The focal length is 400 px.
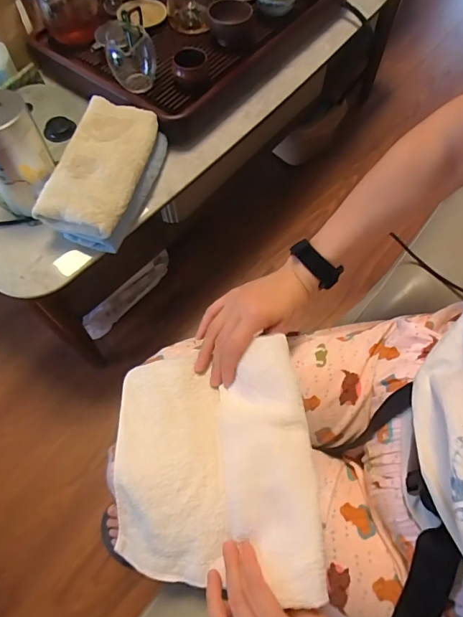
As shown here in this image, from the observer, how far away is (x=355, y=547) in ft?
1.273

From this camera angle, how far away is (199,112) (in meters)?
0.695

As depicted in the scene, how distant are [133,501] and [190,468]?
0.203ft

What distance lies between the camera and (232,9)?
0.728 metres

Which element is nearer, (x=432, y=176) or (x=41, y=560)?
(x=432, y=176)

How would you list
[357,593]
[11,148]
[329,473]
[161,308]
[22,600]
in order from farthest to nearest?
[161,308] > [22,600] > [11,148] > [329,473] > [357,593]

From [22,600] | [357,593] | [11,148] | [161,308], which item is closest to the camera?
[357,593]

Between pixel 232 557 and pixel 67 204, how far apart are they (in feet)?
1.587

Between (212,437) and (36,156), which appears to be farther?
(36,156)

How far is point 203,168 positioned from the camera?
716 millimetres

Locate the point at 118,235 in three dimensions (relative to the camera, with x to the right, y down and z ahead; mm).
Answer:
(-175, -113, 624)

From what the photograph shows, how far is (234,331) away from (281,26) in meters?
0.707

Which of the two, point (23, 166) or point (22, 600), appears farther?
point (22, 600)

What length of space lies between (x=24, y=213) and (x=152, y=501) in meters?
0.497

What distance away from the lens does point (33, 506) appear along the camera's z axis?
0.844 m

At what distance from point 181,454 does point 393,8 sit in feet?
4.467

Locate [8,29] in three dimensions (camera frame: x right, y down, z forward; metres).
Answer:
(-0.409, -0.511, 0.725)

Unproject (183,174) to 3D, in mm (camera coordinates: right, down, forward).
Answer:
(-84, -235, 700)

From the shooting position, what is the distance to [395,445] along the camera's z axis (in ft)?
1.249

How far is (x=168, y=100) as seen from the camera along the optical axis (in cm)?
71.0

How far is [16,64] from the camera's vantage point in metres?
0.781

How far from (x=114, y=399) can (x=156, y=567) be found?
582 millimetres

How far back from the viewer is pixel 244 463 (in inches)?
14.99
